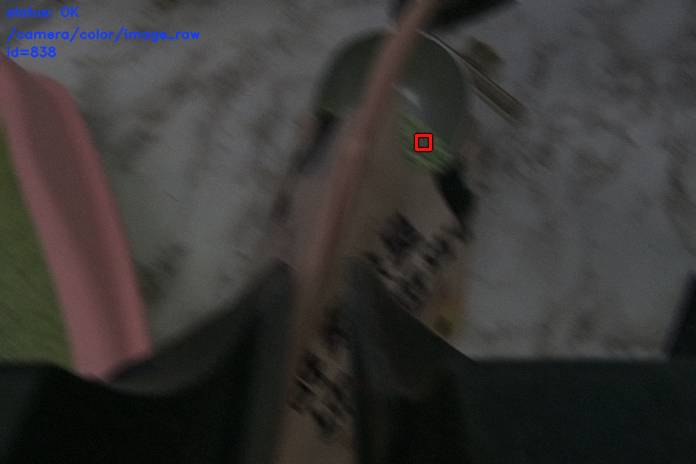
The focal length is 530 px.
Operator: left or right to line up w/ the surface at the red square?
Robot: right
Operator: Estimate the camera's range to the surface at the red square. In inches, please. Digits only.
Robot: 10.7
